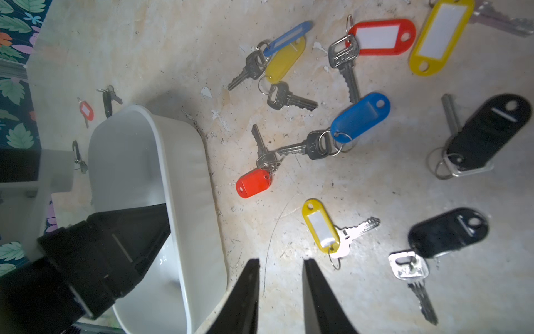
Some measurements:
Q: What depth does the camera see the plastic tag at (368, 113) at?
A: 14.8 centimetres from the camera.
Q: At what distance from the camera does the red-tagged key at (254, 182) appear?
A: Roughly 20.1 centimetres from the viewpoint.
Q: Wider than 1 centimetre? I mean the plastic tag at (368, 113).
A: yes
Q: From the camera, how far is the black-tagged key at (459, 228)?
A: It's 13.0 centimetres away.
